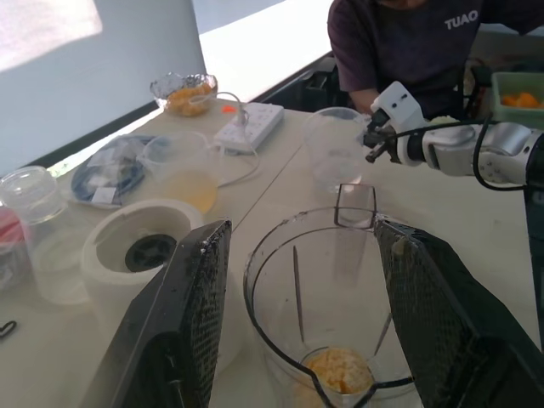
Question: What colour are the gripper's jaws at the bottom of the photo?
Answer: The gripper's jaws are black.

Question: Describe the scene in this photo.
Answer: A pair of gripper jaws reaches over a pale table, around a large clear container with something pale orange at the bottom. Other clear containers, a white roll-shaped object, a power strip and a bowl of orange items are spread over the table. Someone in a dark shirt sits on the far side, near a white and black robot arm.

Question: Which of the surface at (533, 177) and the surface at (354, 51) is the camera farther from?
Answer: The surface at (354, 51).

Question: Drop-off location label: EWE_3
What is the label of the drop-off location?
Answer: The drop-off location label is EWE_3.

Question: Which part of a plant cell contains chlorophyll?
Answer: The chloroplast

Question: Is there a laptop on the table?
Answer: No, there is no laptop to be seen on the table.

